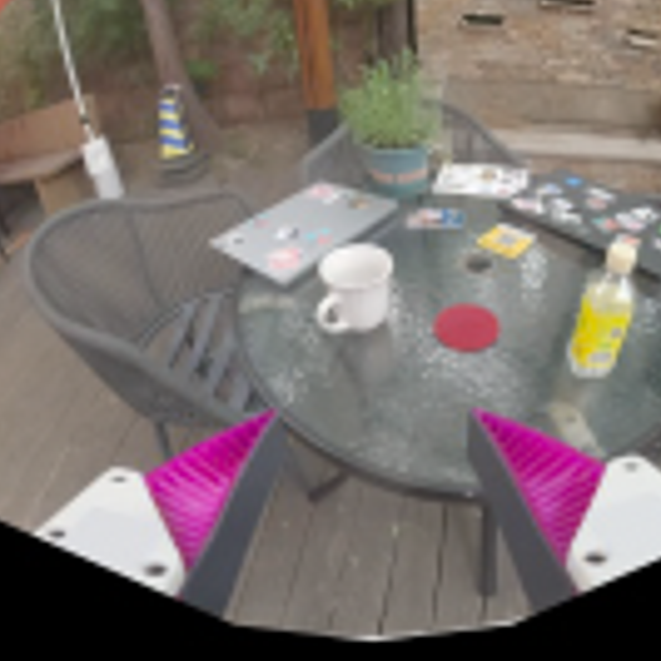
At what distance from the camera does the spot at (385, 280) appear, in metres? Digits only.
0.5

What's the camera depth reading for the spot at (221, 171), in metres? Digits only.
3.2

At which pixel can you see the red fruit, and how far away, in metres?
can't see any red fruit

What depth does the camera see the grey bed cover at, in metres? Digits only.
can't see any grey bed cover

Can you tell how far the yellow bottle is from the camera, in metres? Digits only.
0.4

